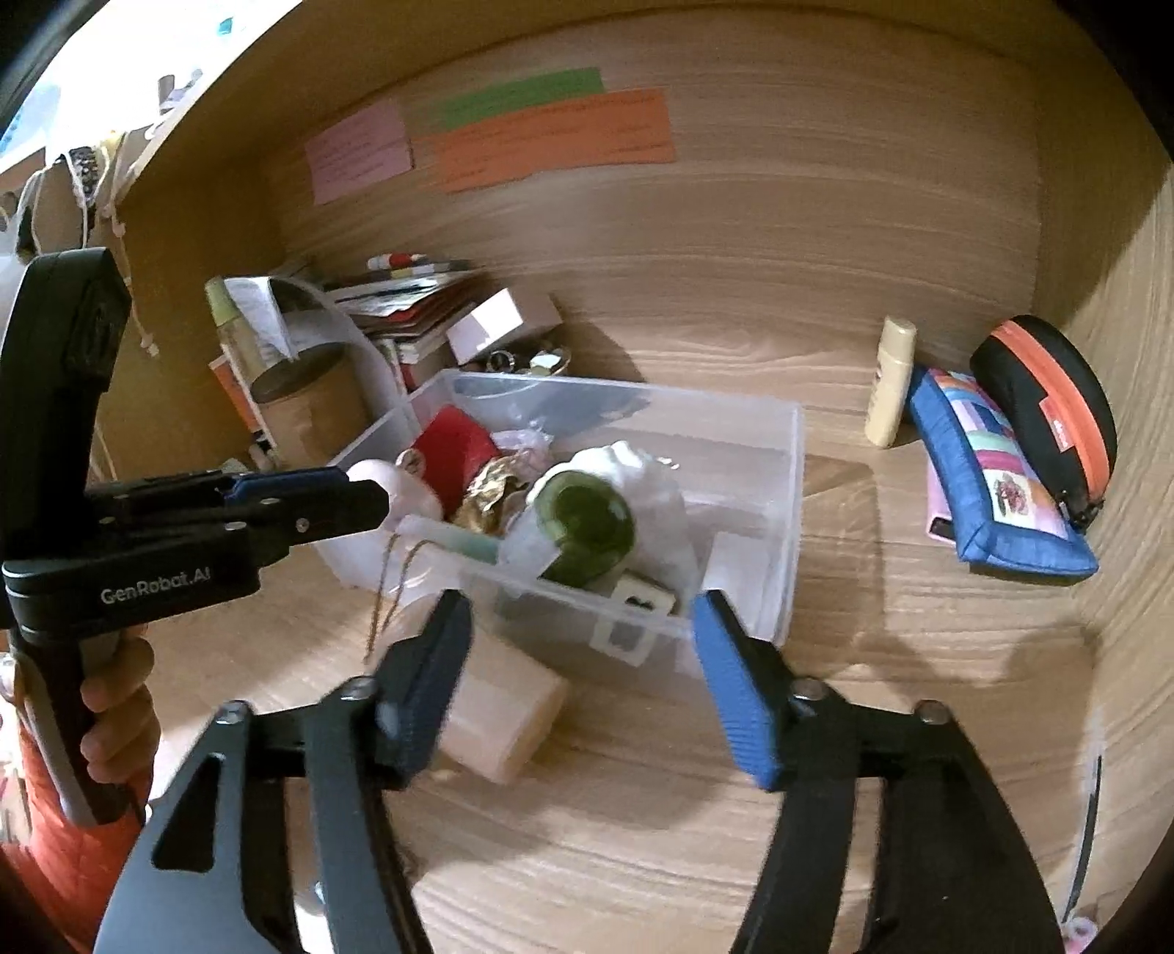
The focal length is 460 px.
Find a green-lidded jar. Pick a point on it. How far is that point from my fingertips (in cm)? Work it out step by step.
Where the fingertips would meet: at (584, 613), depth ≈ 12.9 cm
Green-lidded jar: at (577, 528), depth ≈ 16.0 cm
Ahead = object depth - fingertip depth = 16.0 - 12.9 = 3.1 cm
Right of the fingertips ≈ -0.2 cm
Down from the fingertips ≈ -2.3 cm
Total distance = √(ahead² + right² + down²) = √(3.1² + (-0.2)² + (-2.3)²) = 3.9 cm
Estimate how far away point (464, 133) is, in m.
0.293
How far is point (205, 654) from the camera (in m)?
0.229
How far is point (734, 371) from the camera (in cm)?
36.5
